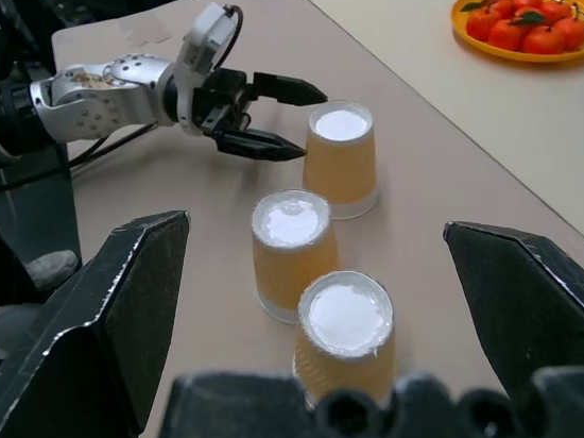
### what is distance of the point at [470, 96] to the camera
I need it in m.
Estimated at 0.473 meters.

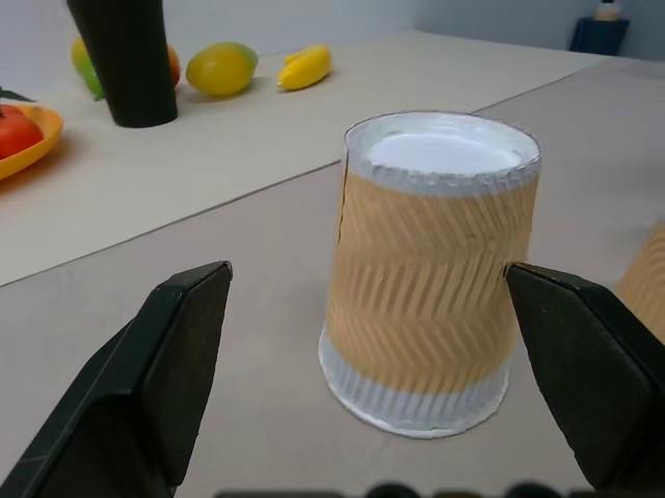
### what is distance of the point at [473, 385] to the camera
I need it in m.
Estimated at 0.125 meters.

